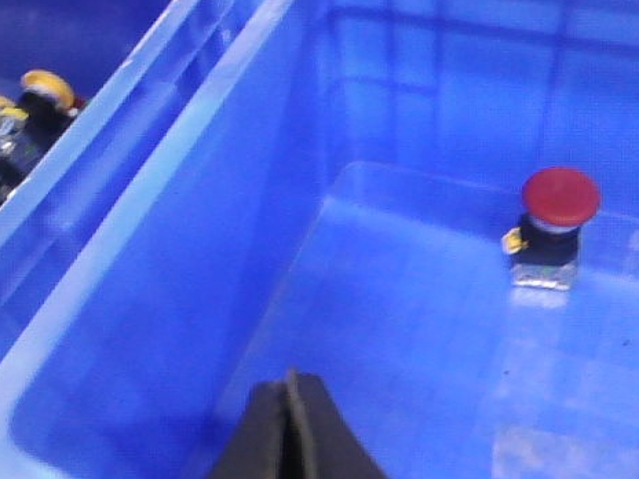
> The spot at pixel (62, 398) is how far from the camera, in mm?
It's 249mm away.
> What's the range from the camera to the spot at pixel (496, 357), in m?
The camera is 0.385m from the spot at pixel (496, 357).
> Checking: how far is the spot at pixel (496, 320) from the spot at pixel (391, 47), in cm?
Estimated: 16.9cm.
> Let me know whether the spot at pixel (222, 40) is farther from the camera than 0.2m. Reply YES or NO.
YES
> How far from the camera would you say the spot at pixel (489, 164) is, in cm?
About 43.6cm from the camera.
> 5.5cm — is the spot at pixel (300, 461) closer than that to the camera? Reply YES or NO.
NO
